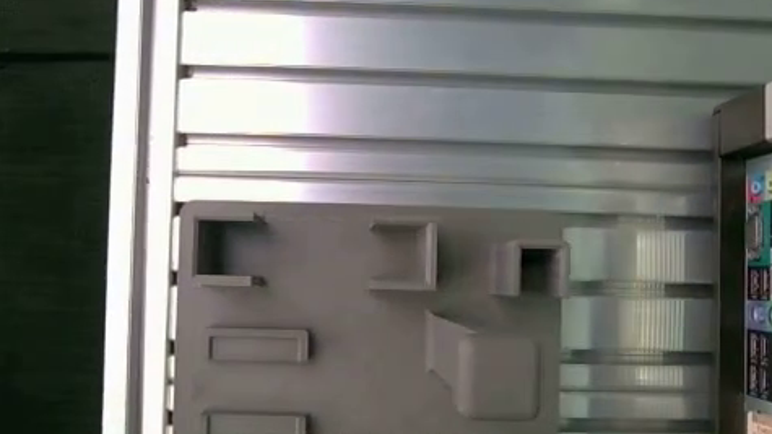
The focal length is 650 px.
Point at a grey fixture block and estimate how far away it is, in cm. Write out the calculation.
Location: (488, 369)
Edge pixels: (482, 332), (482, 418)
Apparent size = 418 - 332 = 86 px
Physical size ≈ 3.0 cm
Distance from the camera = focal length · physical size / apparent size = 650 · 3.0 / 86 = 22.7 cm
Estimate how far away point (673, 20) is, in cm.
37.8
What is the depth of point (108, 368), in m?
0.368
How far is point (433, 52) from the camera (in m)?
0.375
